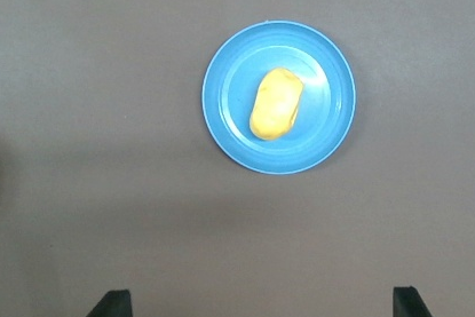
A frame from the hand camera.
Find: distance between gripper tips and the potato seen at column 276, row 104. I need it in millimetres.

roughly 390 millimetres

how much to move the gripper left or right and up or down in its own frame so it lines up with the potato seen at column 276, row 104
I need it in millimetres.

left by 5 millimetres, then up by 52 millimetres

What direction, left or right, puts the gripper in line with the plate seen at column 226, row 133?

left

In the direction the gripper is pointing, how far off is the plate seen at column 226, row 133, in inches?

roughly 17 inches

